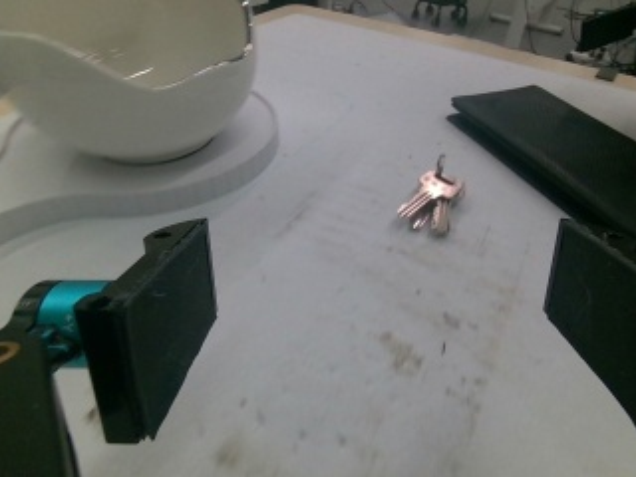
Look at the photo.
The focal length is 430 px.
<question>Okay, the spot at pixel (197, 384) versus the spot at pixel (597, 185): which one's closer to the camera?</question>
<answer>The spot at pixel (197, 384)</answer>
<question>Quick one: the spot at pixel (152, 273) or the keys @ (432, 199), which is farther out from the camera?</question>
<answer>The keys @ (432, 199)</answer>
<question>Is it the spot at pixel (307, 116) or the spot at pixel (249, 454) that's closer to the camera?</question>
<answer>The spot at pixel (249, 454)</answer>
